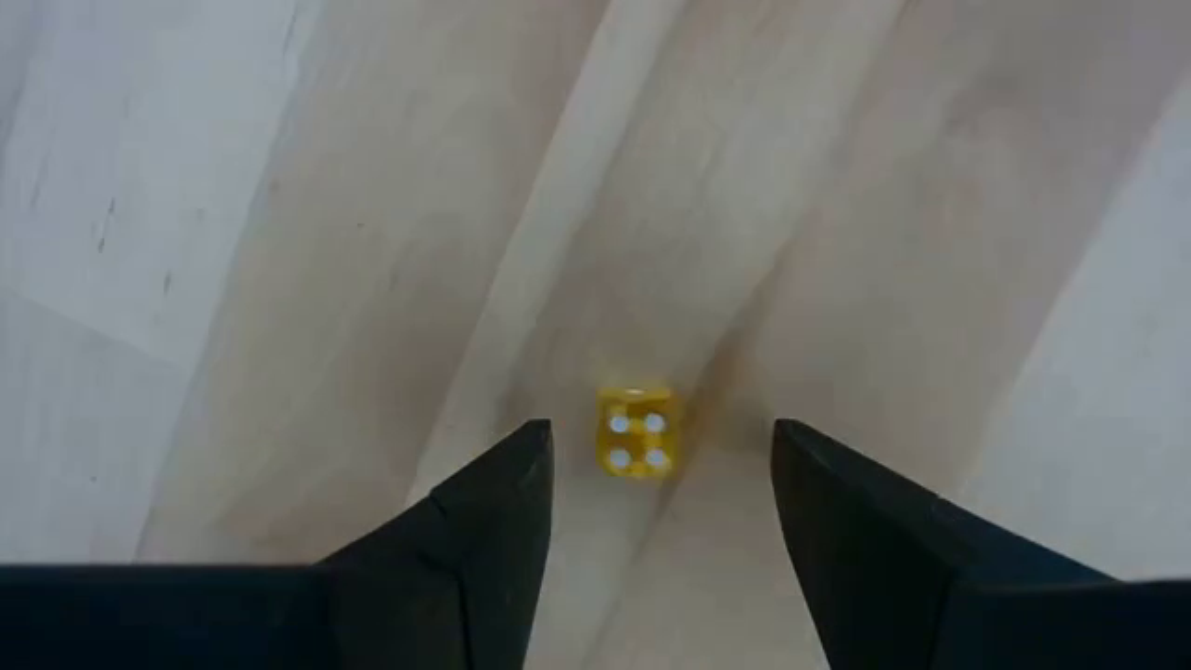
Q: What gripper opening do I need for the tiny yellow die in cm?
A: roughly 1.5cm
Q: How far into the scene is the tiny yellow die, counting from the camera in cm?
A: roughly 10.9cm
